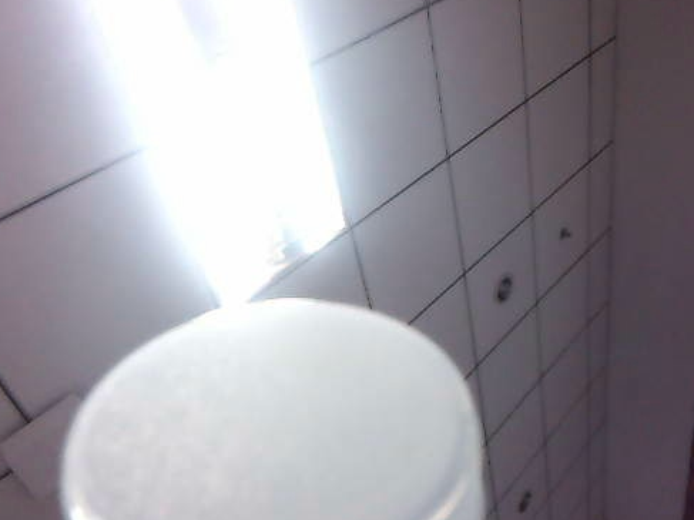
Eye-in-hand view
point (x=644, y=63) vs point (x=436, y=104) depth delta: 2.0 feet.
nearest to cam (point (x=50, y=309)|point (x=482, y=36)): Point (x=50, y=309).
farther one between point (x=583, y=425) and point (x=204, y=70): Point (x=583, y=425).
